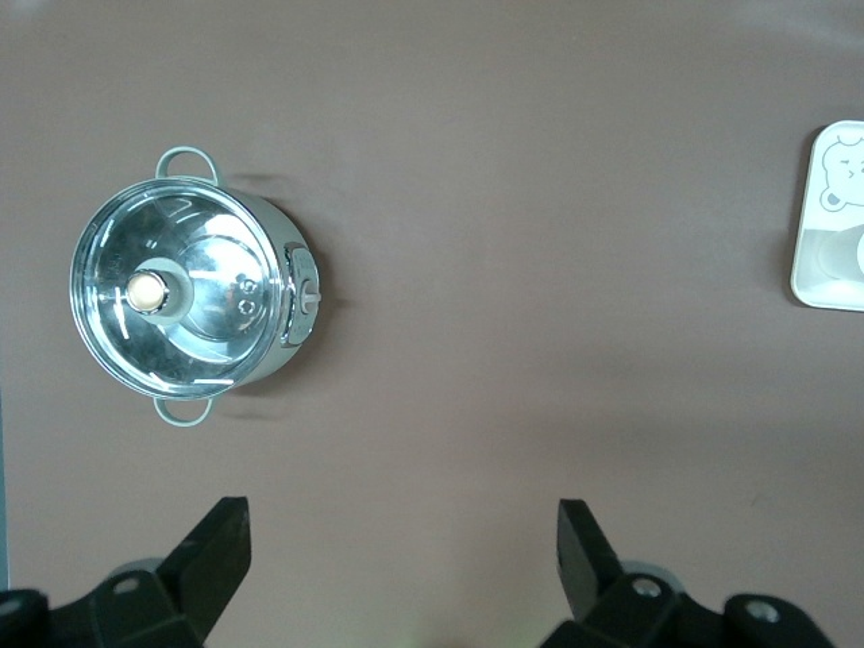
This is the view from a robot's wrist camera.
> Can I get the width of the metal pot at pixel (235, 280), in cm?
25.6 cm
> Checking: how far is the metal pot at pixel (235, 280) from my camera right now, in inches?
25.3 in
